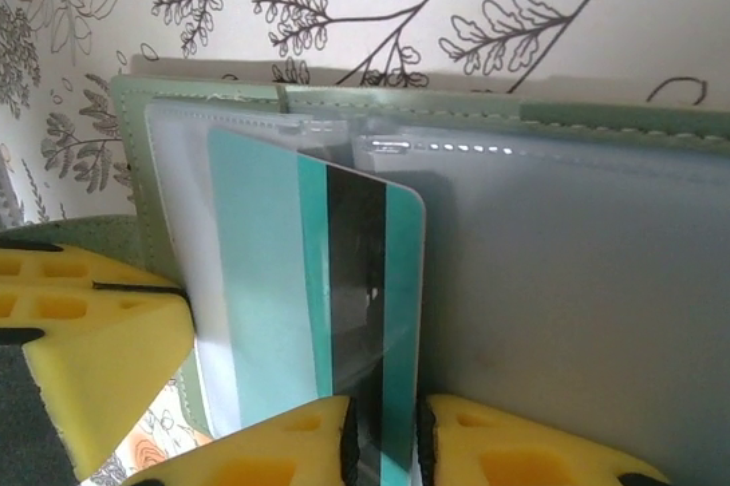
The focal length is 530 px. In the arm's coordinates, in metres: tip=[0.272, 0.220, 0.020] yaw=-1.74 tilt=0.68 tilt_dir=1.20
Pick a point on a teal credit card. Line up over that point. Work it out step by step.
Teal credit card: pixel (320, 238)
Going straight down, the gripper lands at: (389, 418)
Error right in the picture ≈ -0.012 m
Error up in the picture ≈ 0.033 m
Picture right, in the arm's axes = (cos(yaw), sin(yaw)) = (cos(-1.74), sin(-1.74)) = (-0.168, -0.986)
Picture up, in the arm's axes = (-sin(yaw), cos(yaw)) = (0.986, -0.168)
Move = error right × picture right + error up × picture up = -0.012 × (-0.168, -0.986) + 0.033 × (0.986, -0.168) = (0.035, 0.006) m
Target = tip + move = (0.272, 0.220) + (0.035, 0.006) = (0.307, 0.226) m
Distance to move = √(0.035² + 0.006²) = 0.036 m
Already lined up (within 0.02 m)? 0.036 ≥ 0.02, so no
